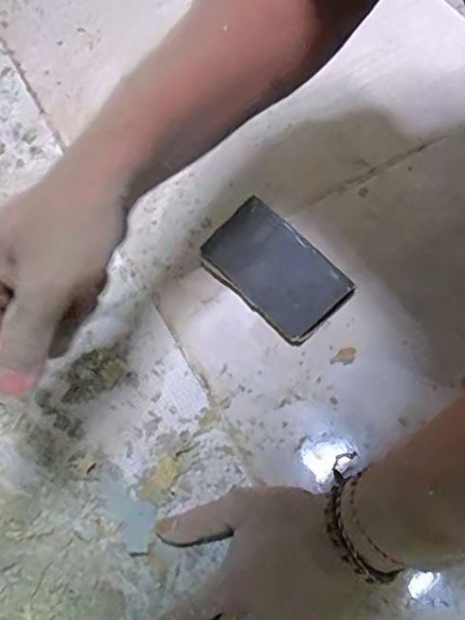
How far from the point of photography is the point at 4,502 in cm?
40.6

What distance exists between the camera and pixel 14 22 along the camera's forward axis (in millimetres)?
637

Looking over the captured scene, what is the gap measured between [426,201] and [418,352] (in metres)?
0.139

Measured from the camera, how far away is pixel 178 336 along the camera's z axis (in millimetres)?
454

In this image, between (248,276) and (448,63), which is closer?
(248,276)

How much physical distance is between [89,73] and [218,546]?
1.510ft

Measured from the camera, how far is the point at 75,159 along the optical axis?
0.292m

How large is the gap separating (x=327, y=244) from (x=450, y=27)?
259mm

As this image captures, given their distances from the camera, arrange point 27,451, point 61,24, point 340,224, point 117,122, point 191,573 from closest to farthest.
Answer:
point 117,122 < point 191,573 < point 27,451 < point 340,224 < point 61,24

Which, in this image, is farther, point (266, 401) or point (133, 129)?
point (266, 401)

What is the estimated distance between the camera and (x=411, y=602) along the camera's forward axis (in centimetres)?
35.0

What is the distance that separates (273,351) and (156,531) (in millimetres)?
152

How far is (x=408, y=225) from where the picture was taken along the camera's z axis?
0.476m

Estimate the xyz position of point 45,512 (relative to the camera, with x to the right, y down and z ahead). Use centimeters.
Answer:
(-12.8, 14.0, 40.1)

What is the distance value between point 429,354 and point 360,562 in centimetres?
17.3

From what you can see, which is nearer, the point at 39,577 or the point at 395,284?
the point at 39,577

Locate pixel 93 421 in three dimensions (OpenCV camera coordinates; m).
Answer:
(-0.101, 0.084, 0.432)

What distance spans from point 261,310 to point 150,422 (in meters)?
0.119

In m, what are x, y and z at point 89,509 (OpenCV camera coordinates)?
(-0.097, 0.139, 0.400)

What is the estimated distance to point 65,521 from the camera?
1.305ft

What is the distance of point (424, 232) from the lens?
473 mm

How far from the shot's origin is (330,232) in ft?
1.573

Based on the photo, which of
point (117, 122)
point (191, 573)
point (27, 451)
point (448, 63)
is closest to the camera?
point (117, 122)
